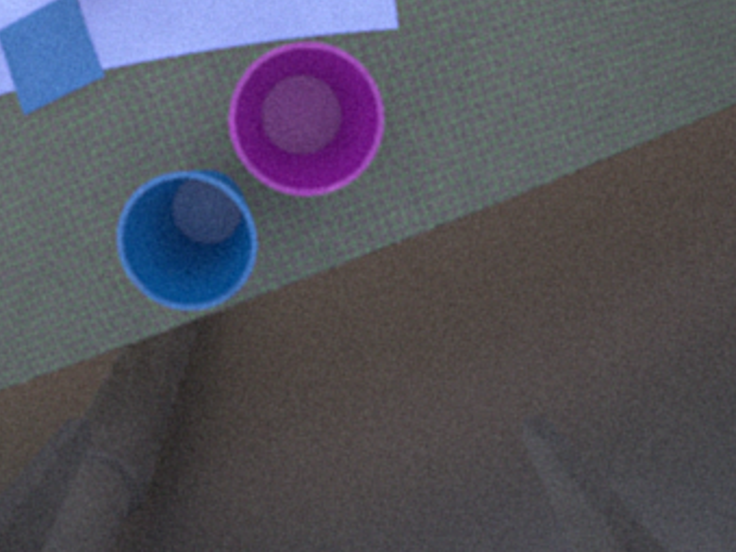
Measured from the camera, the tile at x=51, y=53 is 0.351 metres away.
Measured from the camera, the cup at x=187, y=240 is 0.388 metres away.
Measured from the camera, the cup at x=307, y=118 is 0.375 metres away.
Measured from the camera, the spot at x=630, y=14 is 0.366 metres away.
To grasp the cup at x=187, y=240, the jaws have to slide left.
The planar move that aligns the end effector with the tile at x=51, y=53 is 0.191 metres left and 0.105 metres up.
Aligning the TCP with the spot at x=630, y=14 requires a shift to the right.
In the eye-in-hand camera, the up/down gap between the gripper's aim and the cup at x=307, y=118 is 0.048 metres up.
